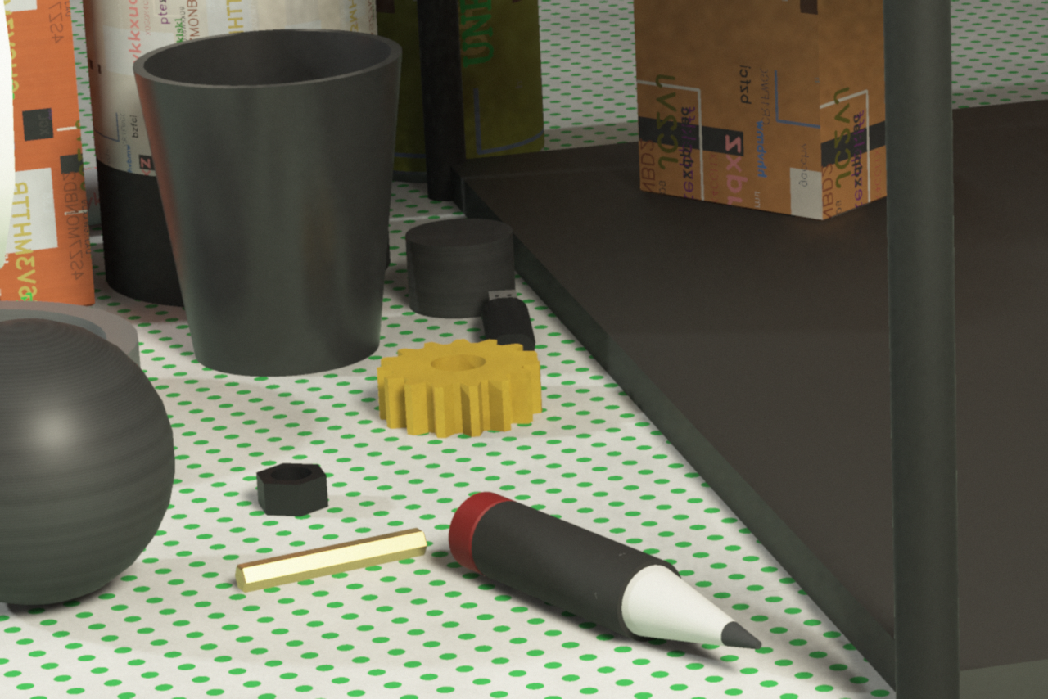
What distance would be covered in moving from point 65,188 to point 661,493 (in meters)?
0.257

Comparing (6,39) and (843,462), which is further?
(843,462)

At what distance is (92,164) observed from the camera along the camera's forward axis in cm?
127.4

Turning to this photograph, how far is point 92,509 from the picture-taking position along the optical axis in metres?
0.830

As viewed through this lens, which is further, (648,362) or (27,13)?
(27,13)

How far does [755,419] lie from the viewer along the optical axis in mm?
931

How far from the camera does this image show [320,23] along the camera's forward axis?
3.542 feet

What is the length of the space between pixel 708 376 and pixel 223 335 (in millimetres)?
145

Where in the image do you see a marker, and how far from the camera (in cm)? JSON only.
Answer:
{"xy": [586, 574], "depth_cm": 82.3}

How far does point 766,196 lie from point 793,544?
0.938ft

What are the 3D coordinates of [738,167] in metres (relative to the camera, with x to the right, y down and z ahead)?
(0.066, -0.056, 1.126)

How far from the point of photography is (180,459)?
96.0 centimetres

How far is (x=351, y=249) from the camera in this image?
1.019 m

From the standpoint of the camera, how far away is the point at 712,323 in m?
1.013

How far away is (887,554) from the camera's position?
32.79 inches

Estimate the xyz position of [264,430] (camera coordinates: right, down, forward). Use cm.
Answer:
(-6.9, 2.2, 97.9)

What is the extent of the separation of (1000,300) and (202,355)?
0.224m

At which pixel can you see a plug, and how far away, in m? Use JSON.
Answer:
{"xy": [508, 320], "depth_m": 1.032}

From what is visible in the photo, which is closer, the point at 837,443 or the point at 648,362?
the point at 837,443
